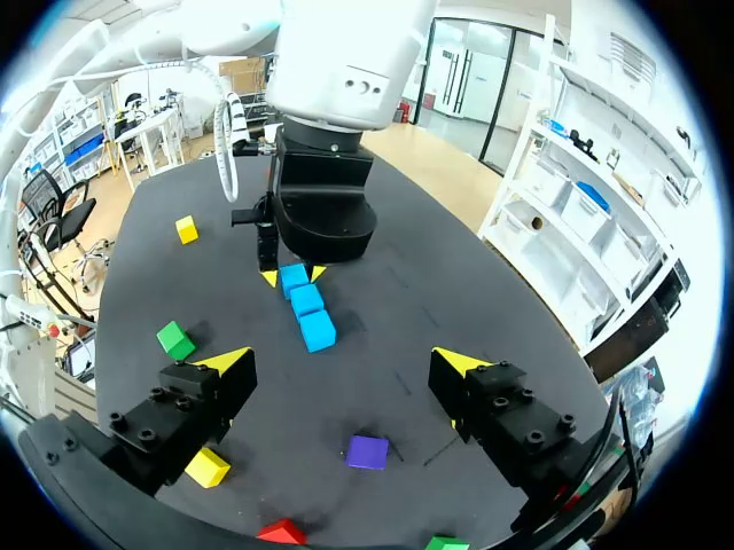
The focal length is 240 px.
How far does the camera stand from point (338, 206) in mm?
170

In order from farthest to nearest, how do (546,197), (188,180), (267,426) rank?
(546,197) > (188,180) > (267,426)

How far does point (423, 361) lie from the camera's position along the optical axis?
0.253 metres

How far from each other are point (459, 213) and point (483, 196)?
61.1 centimetres

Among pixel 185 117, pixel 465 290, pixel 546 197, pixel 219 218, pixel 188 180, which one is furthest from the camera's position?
pixel 185 117

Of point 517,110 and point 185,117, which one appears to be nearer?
point 517,110

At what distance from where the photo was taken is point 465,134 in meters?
3.030

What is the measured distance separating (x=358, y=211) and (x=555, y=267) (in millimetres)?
1748

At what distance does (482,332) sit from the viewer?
0.925ft

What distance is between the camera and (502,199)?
50.48 inches

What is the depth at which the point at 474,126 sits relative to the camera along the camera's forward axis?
2.819 meters

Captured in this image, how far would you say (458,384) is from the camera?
0.077 meters

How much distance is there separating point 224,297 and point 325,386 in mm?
170

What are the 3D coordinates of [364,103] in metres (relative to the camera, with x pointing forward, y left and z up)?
(0.123, -0.007, 0.099)

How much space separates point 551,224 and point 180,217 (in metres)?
2.029

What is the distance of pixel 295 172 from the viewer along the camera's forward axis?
0.511 feet

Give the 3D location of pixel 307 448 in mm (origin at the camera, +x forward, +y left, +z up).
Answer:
(178, 41, -170)

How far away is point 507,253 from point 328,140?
1.560 m

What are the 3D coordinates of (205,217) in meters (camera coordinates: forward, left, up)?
(0.384, 0.269, 0.093)

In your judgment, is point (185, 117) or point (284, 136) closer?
point (284, 136)

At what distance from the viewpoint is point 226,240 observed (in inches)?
13.80

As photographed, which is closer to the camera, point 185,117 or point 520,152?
point 520,152

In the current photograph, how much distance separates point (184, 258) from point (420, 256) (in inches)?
14.71
